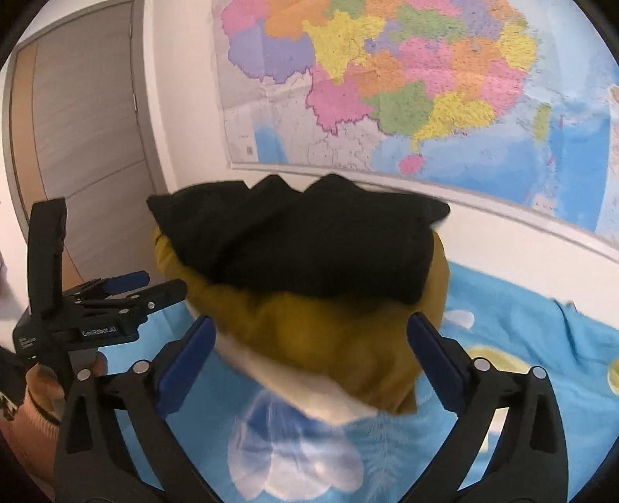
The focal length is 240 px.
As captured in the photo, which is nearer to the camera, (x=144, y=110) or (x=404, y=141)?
(x=404, y=141)

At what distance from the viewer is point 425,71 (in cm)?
21.1

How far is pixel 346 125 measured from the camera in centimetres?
34.0

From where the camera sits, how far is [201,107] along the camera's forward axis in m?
0.633

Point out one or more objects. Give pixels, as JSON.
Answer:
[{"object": "blue patterned sheet", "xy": [523, 320]}]

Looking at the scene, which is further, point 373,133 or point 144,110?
point 144,110

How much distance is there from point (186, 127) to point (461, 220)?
979 mm

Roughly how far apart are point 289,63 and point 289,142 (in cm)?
16.8

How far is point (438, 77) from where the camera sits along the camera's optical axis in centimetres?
20.7

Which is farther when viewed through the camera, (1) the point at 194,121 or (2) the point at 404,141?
(1) the point at 194,121

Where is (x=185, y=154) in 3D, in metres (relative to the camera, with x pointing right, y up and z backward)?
(-0.554, 0.428, -0.888)

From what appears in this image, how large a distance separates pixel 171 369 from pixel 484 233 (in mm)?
347

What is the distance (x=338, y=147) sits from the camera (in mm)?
374

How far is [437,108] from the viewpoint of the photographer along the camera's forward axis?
0.757 ft

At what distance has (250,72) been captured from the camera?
418 millimetres

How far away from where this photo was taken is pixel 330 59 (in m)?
0.287

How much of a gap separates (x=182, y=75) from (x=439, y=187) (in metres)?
0.951

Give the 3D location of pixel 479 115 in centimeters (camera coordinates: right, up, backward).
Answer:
(20.2, 16.3, -19.6)
